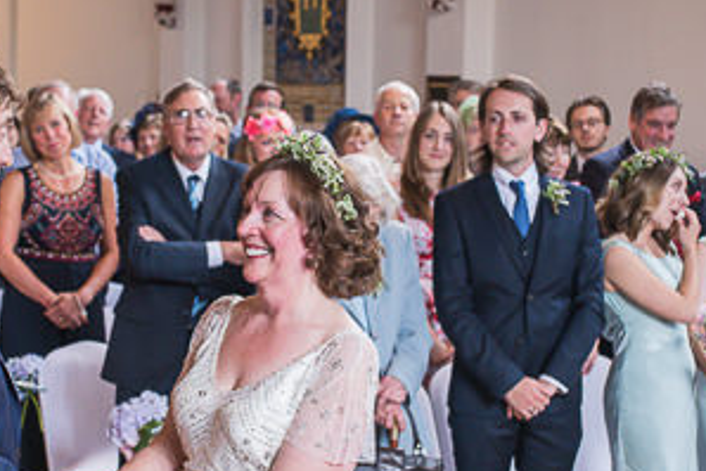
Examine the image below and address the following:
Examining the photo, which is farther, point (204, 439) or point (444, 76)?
point (444, 76)

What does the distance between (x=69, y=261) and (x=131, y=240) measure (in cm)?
86

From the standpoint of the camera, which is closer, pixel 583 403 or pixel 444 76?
pixel 583 403

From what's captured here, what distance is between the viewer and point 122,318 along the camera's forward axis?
16.6 feet

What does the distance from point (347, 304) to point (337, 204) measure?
1.59 metres

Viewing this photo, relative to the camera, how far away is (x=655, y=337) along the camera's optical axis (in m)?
5.00

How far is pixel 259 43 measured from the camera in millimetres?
12843

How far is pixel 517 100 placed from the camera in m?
4.84

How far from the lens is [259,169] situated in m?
3.06

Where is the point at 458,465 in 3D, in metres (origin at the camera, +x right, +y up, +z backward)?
(0.32, -0.71, -4.87)

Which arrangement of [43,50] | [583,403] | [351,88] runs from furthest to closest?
1. [43,50]
2. [351,88]
3. [583,403]

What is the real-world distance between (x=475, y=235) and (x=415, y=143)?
3.08ft

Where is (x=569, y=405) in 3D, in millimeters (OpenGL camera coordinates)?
(662, -525, -4858)

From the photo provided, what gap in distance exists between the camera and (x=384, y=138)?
280 inches

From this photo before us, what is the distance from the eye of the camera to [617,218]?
201 inches

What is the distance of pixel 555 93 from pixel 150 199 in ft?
17.2

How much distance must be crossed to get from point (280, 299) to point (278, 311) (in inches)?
0.9

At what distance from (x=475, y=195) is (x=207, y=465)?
87.1 inches

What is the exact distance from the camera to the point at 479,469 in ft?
15.8

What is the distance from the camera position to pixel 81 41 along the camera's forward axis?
1557 cm

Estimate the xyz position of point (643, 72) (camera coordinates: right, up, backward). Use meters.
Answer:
(1.71, 0.97, -9.51)

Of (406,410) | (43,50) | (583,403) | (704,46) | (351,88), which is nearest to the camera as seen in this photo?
(406,410)

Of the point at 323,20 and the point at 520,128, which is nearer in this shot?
the point at 520,128
